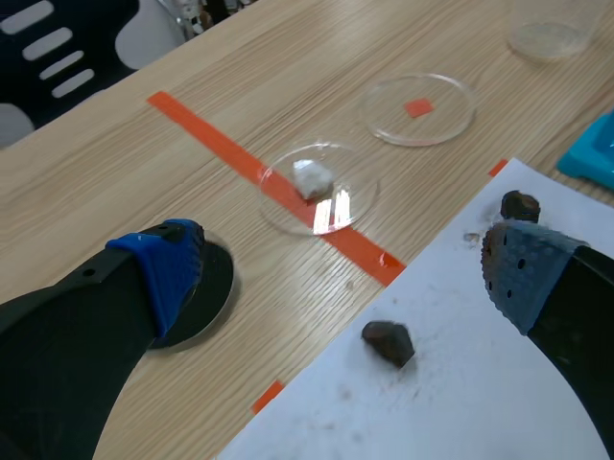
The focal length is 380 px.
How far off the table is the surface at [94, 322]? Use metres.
about 0.148 m

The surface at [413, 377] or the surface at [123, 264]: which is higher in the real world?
the surface at [123, 264]

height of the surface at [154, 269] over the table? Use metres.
about 0.140 m

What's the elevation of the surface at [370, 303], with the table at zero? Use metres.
about 0.000 m

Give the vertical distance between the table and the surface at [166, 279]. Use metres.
about 0.134 m

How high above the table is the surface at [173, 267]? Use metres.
about 0.133 m

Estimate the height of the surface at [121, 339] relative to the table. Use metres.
about 0.138 m

